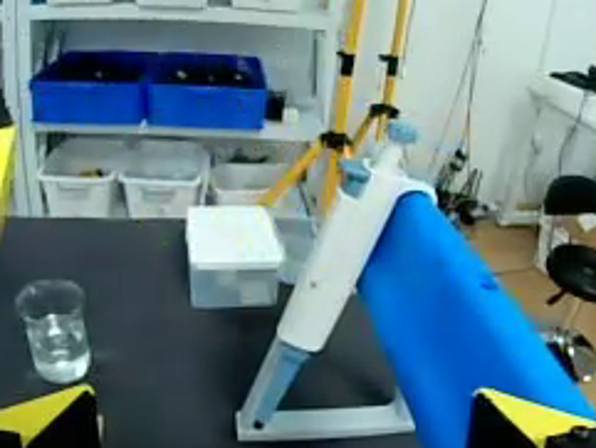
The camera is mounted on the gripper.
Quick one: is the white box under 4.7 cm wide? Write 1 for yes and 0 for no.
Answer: 0
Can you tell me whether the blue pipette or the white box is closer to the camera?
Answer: The blue pipette
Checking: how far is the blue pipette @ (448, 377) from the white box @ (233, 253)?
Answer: Around 40.5 cm
